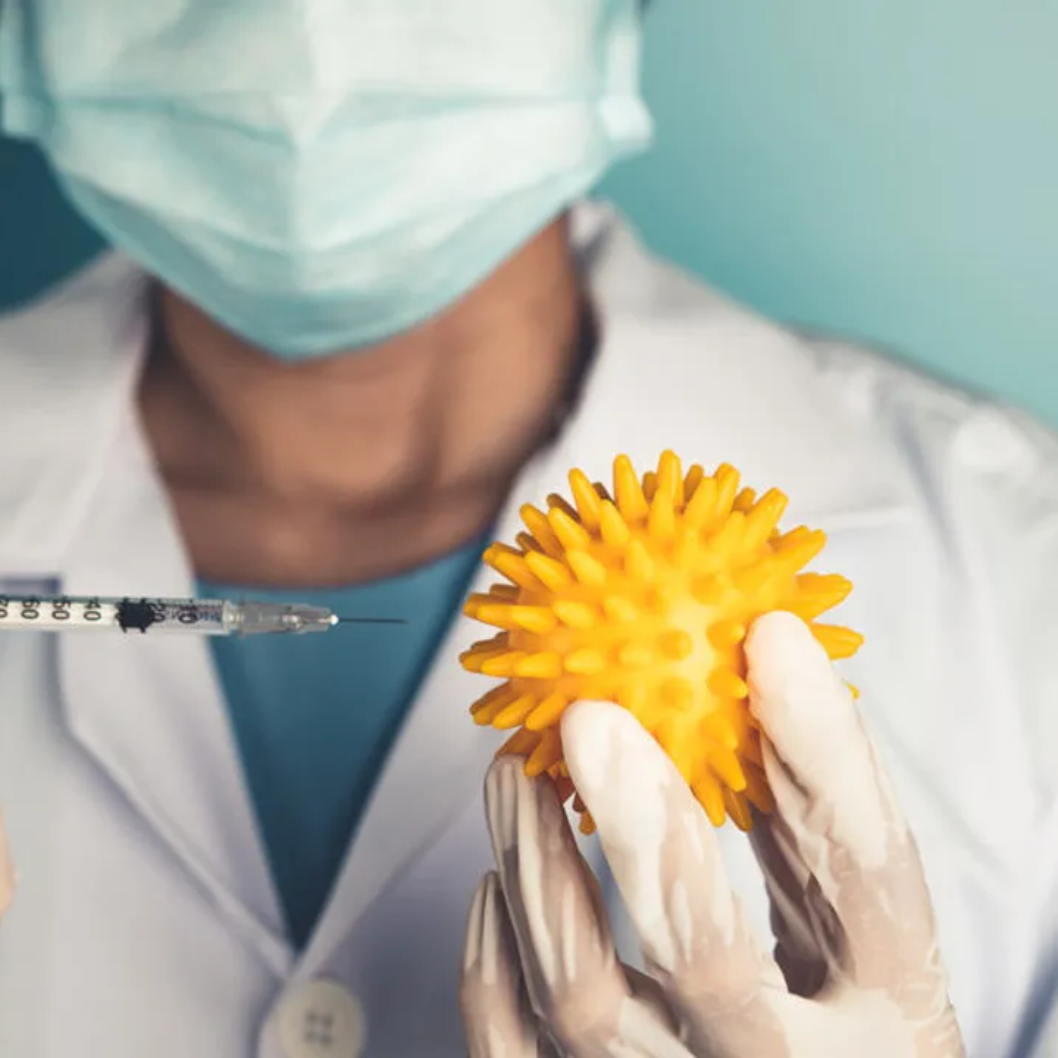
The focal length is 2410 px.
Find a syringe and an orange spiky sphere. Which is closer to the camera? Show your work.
Syringe: pixel (46, 616), depth ≈ 46.2 cm
Orange spiky sphere: pixel (650, 620), depth ≈ 40.6 cm
Depths: 40.6 < 46.2
Closer: orange spiky sphere
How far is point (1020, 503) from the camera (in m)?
0.525
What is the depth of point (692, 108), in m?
0.628
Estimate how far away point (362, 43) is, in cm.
50.2
